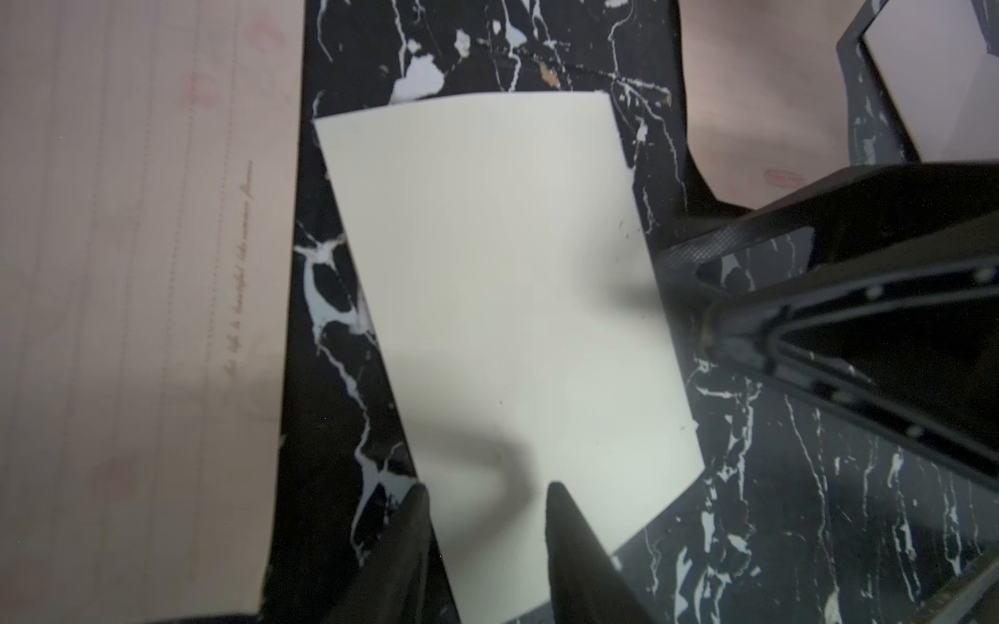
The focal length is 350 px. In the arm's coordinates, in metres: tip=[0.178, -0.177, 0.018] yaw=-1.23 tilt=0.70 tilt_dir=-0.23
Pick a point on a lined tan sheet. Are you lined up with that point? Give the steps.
Lined tan sheet: pixel (151, 94)
Where the gripper would land if lowered vertically: (476, 488)
Gap right in the picture ≈ -0.081 m
Gap up in the picture ≈ 0.095 m
Picture right, in the arm's axes = (cos(yaw), sin(yaw)) = (cos(-1.23), sin(-1.23)) = (0.334, -0.942)
Picture up, in the arm's axes = (-sin(yaw), cos(yaw)) = (0.942, 0.334)
Move = gap right · picture right + gap up · picture up = -0.081 · (0.334, -0.942) + 0.095 · (0.942, 0.334) = (0.062, 0.108) m
Target = tip + move = (0.178, -0.177) + (0.062, 0.108) = (0.240, -0.069) m
Distance to move = √(0.062² + 0.108²) = 0.125 m
Lined up (within 0.02 m)? 0.125 ≥ 0.02, so no
